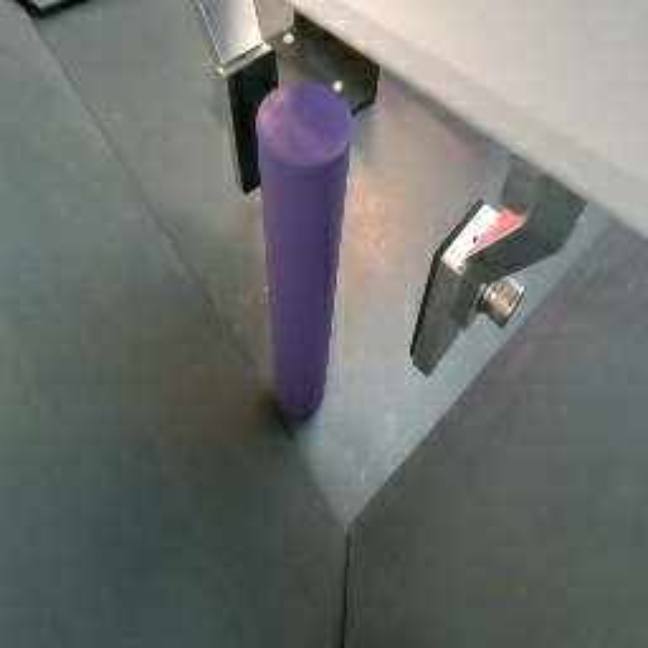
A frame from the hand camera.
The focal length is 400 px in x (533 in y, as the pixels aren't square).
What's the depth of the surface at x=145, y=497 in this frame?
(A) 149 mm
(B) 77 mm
(A)
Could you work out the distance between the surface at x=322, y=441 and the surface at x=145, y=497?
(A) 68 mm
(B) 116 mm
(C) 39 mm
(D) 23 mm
(B)
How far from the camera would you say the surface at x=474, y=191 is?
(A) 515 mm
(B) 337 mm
(B)
